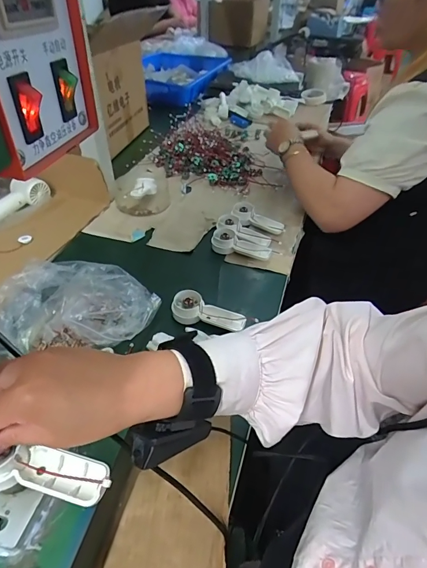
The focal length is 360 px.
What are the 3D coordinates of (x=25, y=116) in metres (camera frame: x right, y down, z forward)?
(-0.092, -0.083, 0.179)

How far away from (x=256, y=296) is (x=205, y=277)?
96 millimetres

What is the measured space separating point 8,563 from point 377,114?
772 mm

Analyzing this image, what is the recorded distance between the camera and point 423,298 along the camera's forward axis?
2.752 ft

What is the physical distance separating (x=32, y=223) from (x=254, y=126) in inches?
30.68

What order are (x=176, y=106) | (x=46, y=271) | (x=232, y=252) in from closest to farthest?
(x=46, y=271) → (x=232, y=252) → (x=176, y=106)

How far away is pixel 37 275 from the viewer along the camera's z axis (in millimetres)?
545

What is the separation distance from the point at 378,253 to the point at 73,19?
2.359 feet

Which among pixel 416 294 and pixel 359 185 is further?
pixel 416 294

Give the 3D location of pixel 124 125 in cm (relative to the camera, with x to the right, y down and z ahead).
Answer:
(-24.7, -44.3, 100.3)

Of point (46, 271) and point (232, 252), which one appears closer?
point (46, 271)

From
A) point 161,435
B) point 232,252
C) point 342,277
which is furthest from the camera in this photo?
point 342,277

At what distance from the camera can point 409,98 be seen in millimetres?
591

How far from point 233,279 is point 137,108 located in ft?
2.345

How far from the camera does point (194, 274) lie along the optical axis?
635 millimetres

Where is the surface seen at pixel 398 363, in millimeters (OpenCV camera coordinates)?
(154, 66, 299)

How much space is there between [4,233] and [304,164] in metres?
0.597

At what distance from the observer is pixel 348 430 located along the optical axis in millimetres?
360

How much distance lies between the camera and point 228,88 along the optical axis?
4.609ft

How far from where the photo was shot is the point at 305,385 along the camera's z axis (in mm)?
303

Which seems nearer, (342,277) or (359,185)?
(359,185)

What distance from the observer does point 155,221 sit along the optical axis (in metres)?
0.722

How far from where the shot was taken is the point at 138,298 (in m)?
0.531
